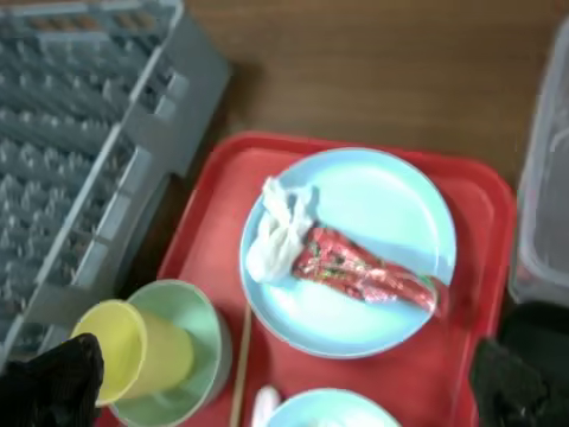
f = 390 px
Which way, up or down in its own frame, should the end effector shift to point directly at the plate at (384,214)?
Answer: Down
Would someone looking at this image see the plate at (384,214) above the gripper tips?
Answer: Yes
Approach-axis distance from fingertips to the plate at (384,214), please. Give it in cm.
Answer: Approximately 24.0 cm
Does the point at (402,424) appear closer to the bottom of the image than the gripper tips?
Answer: Yes
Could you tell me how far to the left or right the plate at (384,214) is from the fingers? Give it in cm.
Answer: 8.6 cm right
